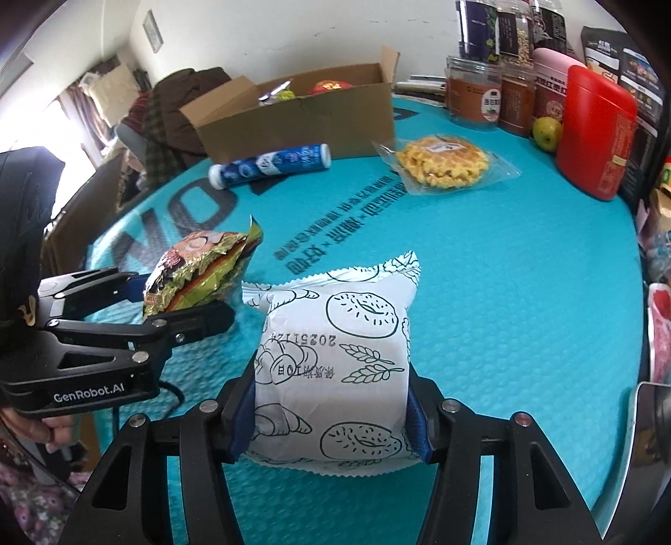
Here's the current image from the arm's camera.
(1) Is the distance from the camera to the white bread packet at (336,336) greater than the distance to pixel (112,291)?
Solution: no
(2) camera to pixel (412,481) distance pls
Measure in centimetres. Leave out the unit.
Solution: 9.5
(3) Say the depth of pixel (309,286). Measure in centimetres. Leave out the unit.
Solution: 10.5
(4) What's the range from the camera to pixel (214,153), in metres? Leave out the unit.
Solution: 0.270
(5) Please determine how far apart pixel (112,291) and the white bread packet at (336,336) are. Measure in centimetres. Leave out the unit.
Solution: 15.0
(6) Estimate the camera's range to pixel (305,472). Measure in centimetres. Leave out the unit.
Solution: 10.7
